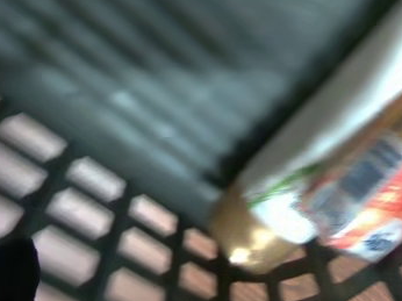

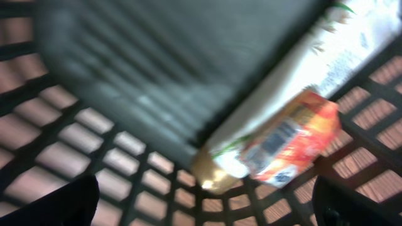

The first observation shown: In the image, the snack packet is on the right.
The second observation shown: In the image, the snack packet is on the right.
